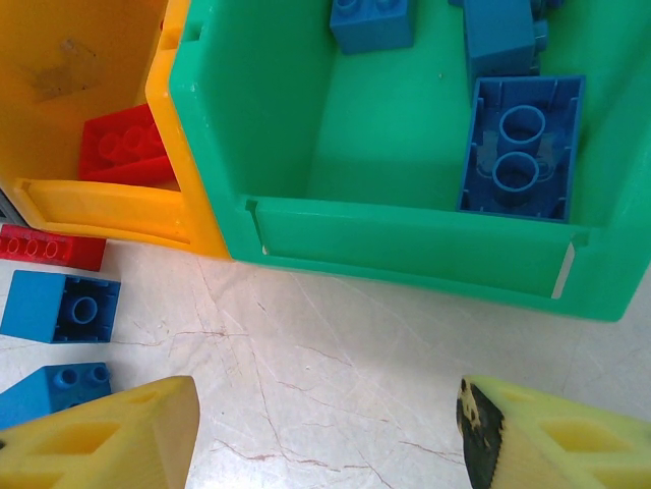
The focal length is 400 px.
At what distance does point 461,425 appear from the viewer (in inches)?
3.60

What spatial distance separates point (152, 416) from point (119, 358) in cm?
14.9

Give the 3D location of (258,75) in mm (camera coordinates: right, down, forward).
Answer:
(-20, -55, 129)

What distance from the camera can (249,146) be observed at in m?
0.13

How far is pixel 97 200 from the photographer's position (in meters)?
0.16

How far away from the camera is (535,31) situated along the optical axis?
0.403 feet

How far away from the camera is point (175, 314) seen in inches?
7.59

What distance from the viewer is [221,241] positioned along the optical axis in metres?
0.14

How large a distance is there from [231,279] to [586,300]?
0.451ft

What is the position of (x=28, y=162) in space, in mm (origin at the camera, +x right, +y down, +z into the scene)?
(-133, -38, 180)

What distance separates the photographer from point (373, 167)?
0.541 feet

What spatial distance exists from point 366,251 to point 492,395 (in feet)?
0.18

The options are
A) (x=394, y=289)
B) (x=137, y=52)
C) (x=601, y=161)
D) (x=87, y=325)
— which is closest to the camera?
(x=601, y=161)

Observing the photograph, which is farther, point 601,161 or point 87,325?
point 87,325

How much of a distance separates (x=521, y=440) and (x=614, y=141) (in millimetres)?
82

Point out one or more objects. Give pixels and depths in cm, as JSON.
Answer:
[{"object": "blue bricks", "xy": [519, 143], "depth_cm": 12.2}]

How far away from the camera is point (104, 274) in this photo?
0.711 ft

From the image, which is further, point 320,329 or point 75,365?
point 75,365
